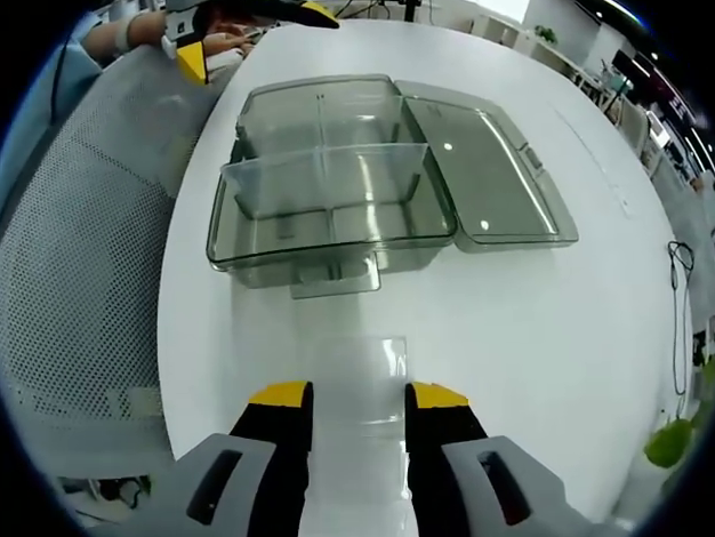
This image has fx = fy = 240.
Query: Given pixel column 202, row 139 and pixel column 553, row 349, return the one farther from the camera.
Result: pixel column 202, row 139
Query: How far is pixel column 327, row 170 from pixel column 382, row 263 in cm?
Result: 5.9
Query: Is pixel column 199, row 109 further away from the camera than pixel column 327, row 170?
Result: yes
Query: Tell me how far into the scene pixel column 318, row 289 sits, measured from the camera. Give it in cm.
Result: 13.6
